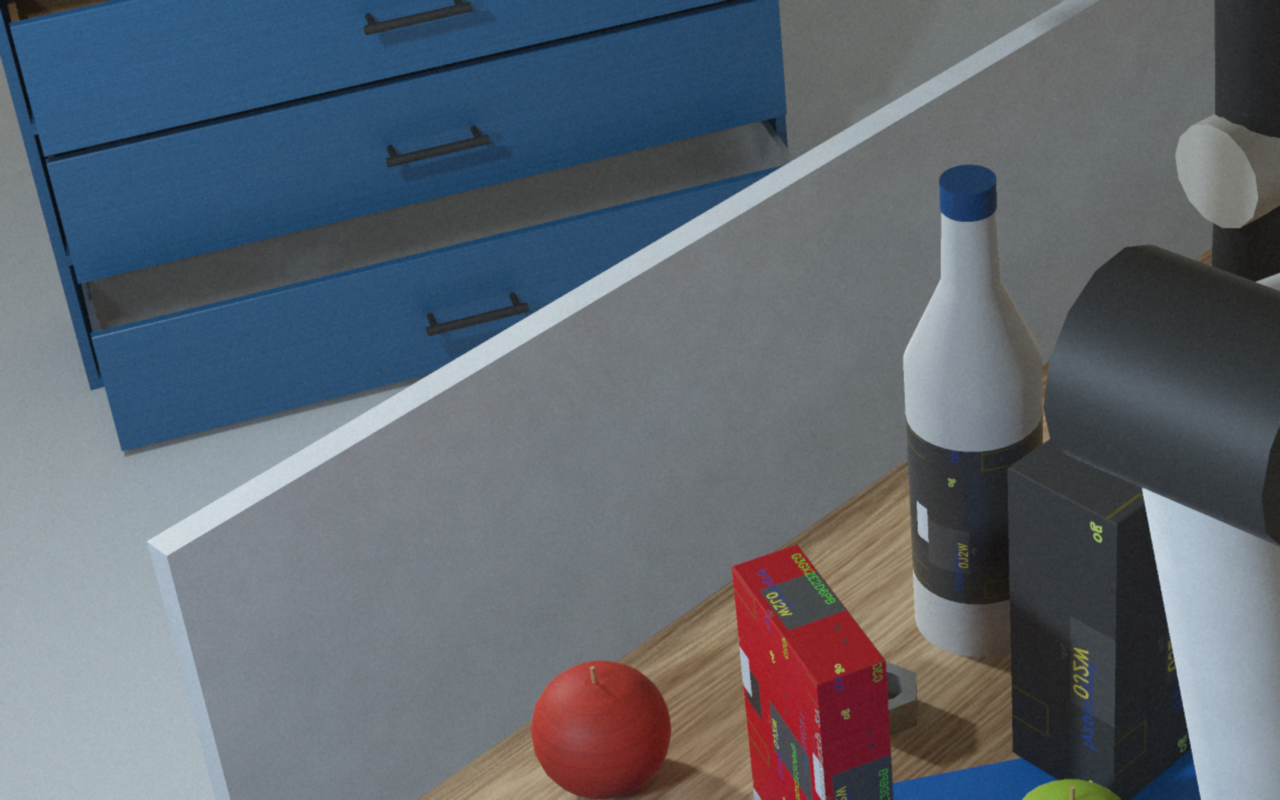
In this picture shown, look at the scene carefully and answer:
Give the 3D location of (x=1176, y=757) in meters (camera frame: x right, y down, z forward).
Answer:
(0.294, 0.196, 1.441)

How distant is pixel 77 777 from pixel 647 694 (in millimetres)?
1226

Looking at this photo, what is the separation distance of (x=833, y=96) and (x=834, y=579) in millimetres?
1908

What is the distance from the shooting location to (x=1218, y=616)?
36.00 inches

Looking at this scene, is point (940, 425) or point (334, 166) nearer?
point (940, 425)

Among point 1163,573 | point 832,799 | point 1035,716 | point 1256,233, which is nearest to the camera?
point 1163,573

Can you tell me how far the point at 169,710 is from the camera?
258.6cm

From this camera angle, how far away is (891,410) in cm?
193.3

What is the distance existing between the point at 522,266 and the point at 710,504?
3.781 feet

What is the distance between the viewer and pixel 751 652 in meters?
1.36

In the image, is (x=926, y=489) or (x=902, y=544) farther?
(x=902, y=544)

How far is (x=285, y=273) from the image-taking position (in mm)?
3061

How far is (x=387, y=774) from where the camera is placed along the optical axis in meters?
1.70

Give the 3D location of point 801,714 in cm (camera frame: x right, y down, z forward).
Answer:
(8.0, 15.6, 130.6)

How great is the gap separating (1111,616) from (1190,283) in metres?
0.50

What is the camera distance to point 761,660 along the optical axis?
1344 millimetres

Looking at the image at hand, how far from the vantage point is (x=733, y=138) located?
10.299 feet
